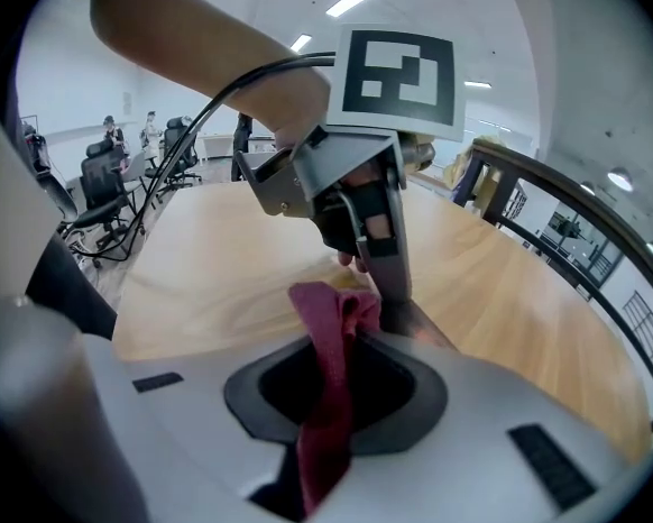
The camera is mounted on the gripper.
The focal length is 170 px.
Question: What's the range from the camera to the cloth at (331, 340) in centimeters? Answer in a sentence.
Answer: Relative to the camera, the cloth at (331, 340) sits at a depth of 8.6 cm.

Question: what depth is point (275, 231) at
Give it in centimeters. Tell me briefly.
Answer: The z-distance from the camera to point (275, 231) is 21.4 cm.

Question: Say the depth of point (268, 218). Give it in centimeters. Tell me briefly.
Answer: The camera sees point (268, 218) at a depth of 23.7 cm.

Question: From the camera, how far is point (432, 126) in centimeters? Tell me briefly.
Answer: The z-distance from the camera to point (432, 126) is 5.4 cm.

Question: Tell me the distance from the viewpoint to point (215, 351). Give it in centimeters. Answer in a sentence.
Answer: The distance between the camera and point (215, 351) comes out to 11.3 cm.

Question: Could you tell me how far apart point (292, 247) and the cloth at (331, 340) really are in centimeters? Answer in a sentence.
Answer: The distance from point (292, 247) to the cloth at (331, 340) is 12.9 cm.

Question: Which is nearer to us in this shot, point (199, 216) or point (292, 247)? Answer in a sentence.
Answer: Looking at point (199, 216) and point (292, 247), what sits nearer the lens is point (292, 247).

